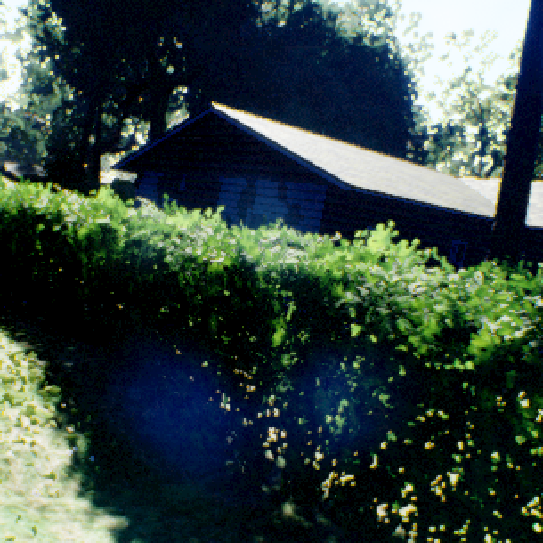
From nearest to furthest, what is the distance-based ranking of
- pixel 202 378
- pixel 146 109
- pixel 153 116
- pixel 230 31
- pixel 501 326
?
pixel 501 326, pixel 202 378, pixel 230 31, pixel 153 116, pixel 146 109

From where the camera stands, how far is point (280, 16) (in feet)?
172

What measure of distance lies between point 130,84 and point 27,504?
189ft

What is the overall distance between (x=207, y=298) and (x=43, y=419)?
99.3 inches

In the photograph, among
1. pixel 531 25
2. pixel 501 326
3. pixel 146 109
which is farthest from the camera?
pixel 146 109

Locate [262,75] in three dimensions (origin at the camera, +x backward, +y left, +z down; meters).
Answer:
(-50.76, 0.96, -16.91)

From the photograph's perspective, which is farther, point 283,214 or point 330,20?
point 330,20

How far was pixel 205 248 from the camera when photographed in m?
7.35

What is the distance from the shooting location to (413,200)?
54.5 feet

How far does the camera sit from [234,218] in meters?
18.7

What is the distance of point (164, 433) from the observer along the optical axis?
25.8ft

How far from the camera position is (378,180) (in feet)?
56.9

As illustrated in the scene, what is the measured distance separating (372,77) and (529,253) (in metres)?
34.3

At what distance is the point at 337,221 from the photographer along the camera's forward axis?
16.5 m

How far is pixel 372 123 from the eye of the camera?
58.0 metres

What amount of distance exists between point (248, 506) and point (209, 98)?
52.7 metres

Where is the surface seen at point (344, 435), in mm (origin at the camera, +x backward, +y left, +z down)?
(-5569, -702, 1615)

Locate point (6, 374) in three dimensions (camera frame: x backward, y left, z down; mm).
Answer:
(-7150, 3484, 1355)

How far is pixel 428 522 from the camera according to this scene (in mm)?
4951

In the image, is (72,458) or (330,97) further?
(330,97)

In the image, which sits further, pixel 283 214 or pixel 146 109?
pixel 146 109

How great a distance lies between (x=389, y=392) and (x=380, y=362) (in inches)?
11.6

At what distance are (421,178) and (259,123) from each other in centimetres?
722
